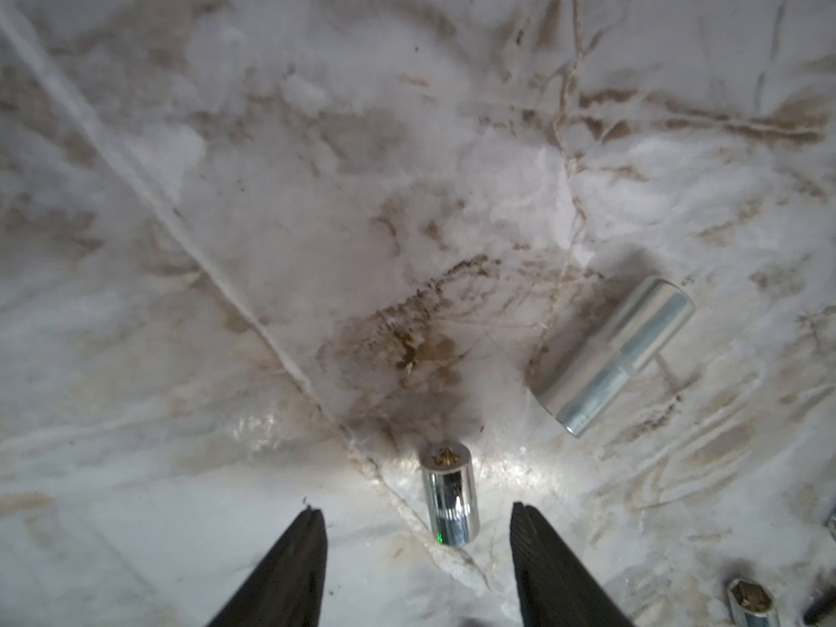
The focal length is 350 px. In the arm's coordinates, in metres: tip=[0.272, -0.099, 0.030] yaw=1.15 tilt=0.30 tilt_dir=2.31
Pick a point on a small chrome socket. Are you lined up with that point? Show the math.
Small chrome socket: pixel (449, 499)
Going straight down, the gripper lands at: (412, 476)
Offset right in the picture ≈ 0.009 m
Offset up in the picture ≈ 0.002 m
Picture right, in the arm's axes = (cos(yaw), sin(yaw)) = (cos(1.15), sin(1.15)) = (0.408, 0.913)
Picture up, in the arm's axes = (-sin(yaw), cos(yaw)) = (-0.913, 0.408)
Move = offset right * picture right + offset up * picture up = 0.009 * (0.408, 0.913) + 0.002 * (-0.913, 0.408) = (0.002, 0.009) m
Target = tip + move = (0.272, -0.099) + (0.002, 0.009) = (0.274, -0.090) m
Distance to move = sqrt(0.002^2 + 0.009^2) = 0.009 m
Lined up (within 0.02 m)? 0.009 < 0.02, so yes
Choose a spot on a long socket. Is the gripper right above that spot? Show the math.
Long socket: pixel (613, 355)
Going straight down, the gripper lands at: (412, 476)
Offset right in the picture ≈ 0.055 m
Offset up in the picture ≈ 0.041 m
Picture right, in the arm's axes = (cos(yaw), sin(yaw)) = (cos(1.15), sin(1.15)) = (0.408, 0.913)
Picture up, in the arm's axes = (-sin(yaw), cos(yaw)) = (-0.913, 0.408)
Move = offset right * picture right + offset up * picture up = 0.055 * (0.408, 0.913) + 0.041 * (-0.913, 0.408) = (-0.015, 0.067) m
Target = tip + move = (0.272, -0.099) + (-0.015, 0.067) = (0.257, -0.032) m
Distance to move = sqrt((-0.015)^2 + 0.067^2) = 0.069 m
Lined up (within 0.02 m)? 0.069 >= 0.02, so no
